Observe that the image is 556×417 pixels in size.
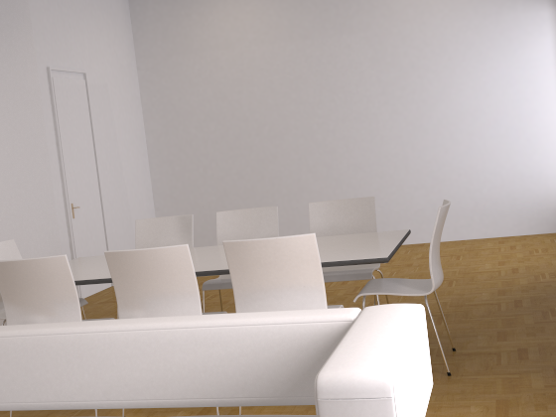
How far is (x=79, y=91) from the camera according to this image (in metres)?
9.53

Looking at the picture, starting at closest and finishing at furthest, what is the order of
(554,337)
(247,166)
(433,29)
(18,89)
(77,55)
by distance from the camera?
(554,337), (18,89), (77,55), (433,29), (247,166)

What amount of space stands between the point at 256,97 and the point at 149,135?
1.51m

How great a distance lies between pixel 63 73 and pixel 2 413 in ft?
16.3

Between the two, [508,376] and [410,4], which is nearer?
[508,376]

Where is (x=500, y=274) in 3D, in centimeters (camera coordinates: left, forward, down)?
(-194, 797, 58)

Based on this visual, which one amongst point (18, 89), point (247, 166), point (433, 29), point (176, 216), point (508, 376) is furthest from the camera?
point (247, 166)

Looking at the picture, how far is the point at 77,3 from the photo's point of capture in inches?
384

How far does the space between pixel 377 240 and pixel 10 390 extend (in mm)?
2960

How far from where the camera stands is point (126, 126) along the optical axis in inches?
423

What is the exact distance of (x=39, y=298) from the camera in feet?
15.6

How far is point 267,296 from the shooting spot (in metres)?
4.45

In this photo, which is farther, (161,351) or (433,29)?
(433,29)

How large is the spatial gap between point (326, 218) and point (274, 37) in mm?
4949

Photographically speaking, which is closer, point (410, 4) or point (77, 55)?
point (77, 55)

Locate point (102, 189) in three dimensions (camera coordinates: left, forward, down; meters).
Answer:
(2.00, 9.92, -0.22)

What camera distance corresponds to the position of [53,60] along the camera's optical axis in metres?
9.04

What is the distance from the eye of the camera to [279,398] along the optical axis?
8.72 feet

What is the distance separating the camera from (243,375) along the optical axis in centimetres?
269

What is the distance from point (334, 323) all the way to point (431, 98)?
319 inches

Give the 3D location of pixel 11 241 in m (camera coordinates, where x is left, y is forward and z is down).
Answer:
(1.88, 6.08, 0.24)

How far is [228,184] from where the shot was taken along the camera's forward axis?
11103 millimetres

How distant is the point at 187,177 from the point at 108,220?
5.10 ft
